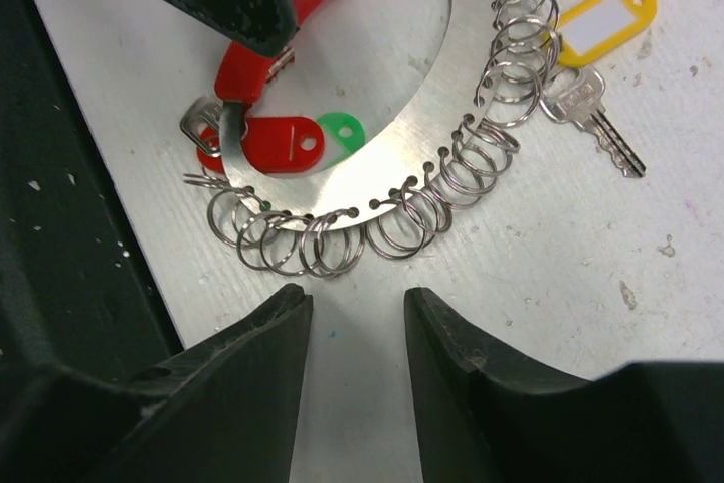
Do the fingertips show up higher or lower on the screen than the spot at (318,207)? Lower.
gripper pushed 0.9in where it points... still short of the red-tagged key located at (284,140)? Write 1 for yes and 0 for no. 1
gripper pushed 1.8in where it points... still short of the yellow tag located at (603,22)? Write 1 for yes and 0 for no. 1
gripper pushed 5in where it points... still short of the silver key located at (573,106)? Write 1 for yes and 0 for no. 0
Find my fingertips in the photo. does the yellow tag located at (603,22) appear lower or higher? Higher.
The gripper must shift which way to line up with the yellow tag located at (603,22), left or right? Right.
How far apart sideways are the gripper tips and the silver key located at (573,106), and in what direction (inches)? Right 3.3in.
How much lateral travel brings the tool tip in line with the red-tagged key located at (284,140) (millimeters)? Left 27mm.
